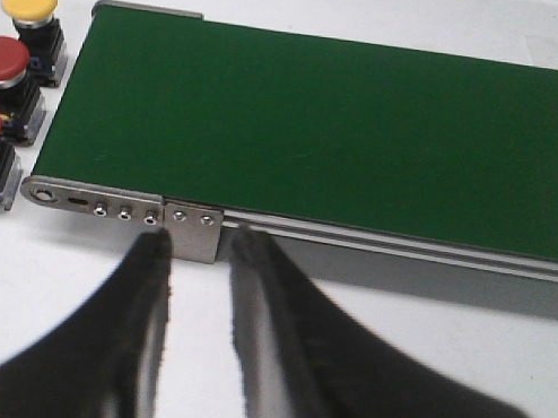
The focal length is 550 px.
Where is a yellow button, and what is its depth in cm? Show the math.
Location: (29, 1)
Opposite edges: (1, 1), (57, 1)
Size in the image = 57 − 1 = 56 px
True size ≈ 3.8 cm
Depth = focal length × true size ÷ size in the image = 550 × 3.8 ÷ 56 = 37.3 cm
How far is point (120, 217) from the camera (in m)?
0.313
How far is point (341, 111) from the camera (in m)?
0.354
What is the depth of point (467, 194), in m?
0.322
